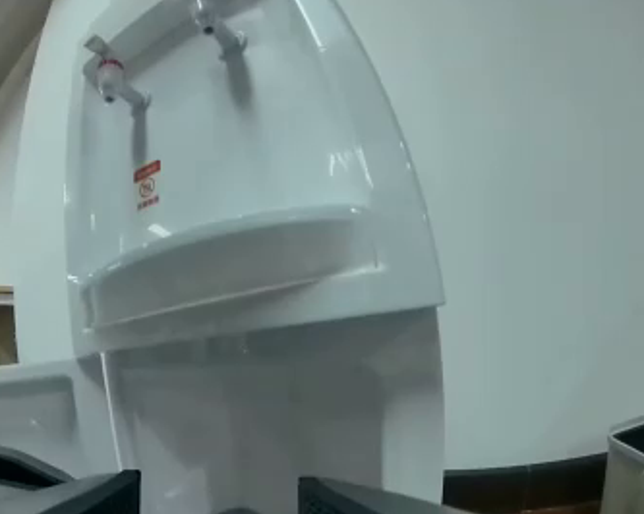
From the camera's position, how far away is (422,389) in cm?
17.4

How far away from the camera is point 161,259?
0.511 feet

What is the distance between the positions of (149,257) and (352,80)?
16.2cm

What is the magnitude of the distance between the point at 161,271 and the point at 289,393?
0.259 m

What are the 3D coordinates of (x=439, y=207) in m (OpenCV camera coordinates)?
(0.219, -0.095, 0.573)

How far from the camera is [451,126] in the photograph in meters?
0.593

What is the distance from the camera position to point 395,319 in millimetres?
186

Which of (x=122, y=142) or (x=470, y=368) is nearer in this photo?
(x=122, y=142)

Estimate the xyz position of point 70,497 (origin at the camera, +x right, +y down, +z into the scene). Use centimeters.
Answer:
(-5.6, 5.5, 3.5)

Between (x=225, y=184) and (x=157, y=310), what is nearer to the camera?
(x=157, y=310)

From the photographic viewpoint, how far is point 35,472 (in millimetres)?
89

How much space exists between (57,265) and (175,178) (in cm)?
53.5

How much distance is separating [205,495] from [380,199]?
0.375 metres

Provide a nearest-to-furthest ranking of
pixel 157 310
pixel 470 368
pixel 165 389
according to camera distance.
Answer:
pixel 157 310 < pixel 165 389 < pixel 470 368

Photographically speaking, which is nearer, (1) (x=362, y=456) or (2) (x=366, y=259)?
(2) (x=366, y=259)

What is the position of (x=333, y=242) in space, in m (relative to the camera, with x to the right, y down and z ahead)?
(0.006, -0.007, 0.155)

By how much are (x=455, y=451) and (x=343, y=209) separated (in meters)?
0.549

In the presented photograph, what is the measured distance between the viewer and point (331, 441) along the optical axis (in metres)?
0.324

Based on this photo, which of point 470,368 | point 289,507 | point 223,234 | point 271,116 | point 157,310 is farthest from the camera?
point 470,368

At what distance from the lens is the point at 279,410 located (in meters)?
0.346

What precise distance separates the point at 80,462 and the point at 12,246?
0.843m

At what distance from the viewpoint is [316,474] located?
31.6 cm

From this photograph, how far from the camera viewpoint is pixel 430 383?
17.4 cm
